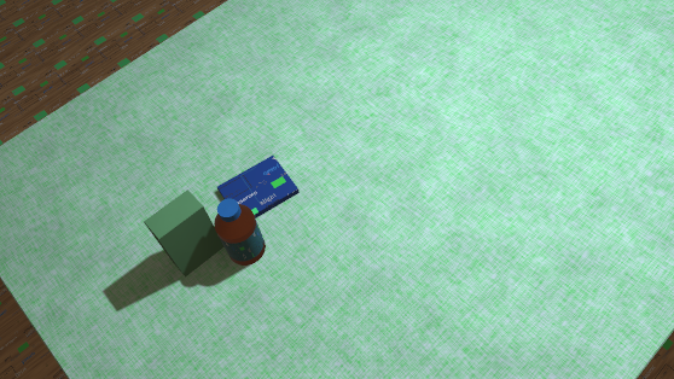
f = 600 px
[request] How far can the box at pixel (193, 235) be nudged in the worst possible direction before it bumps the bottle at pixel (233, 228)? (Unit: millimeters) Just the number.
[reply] 6
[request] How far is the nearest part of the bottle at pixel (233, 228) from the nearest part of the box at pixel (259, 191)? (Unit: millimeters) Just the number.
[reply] 11
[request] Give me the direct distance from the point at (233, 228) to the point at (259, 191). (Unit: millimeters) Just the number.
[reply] 143
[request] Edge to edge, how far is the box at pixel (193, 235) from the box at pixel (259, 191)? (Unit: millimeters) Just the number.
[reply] 40
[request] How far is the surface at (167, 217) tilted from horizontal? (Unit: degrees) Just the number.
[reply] 0
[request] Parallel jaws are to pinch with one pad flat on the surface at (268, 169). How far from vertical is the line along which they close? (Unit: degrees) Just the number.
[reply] 0
